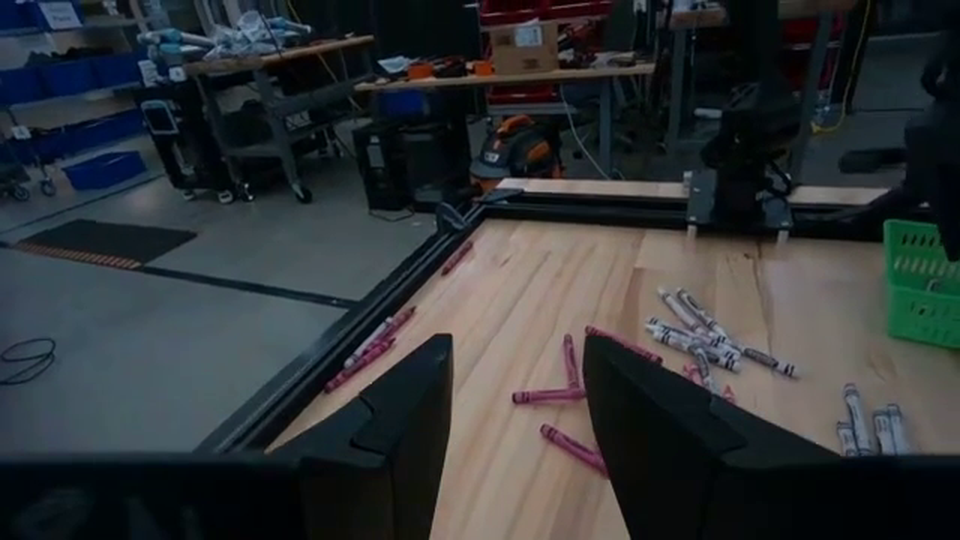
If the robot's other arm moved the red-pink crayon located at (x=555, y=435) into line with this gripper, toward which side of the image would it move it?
Left

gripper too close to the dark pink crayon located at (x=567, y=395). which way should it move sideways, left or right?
Left

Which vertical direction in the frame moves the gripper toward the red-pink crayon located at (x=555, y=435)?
Down

